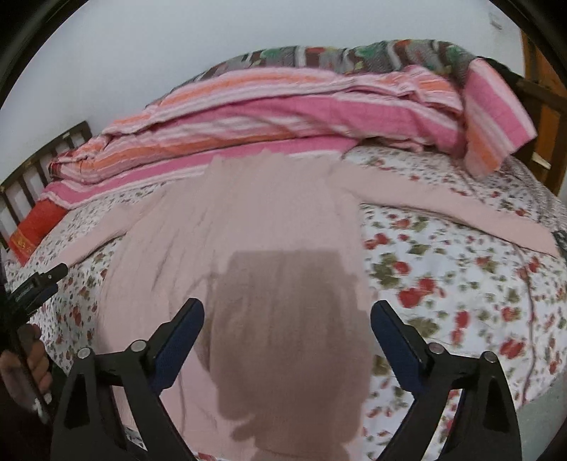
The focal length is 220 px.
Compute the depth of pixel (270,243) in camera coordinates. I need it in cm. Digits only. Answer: 24.2
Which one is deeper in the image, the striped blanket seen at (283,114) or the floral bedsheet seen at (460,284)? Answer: striped blanket
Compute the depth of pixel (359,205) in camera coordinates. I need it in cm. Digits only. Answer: 28.4
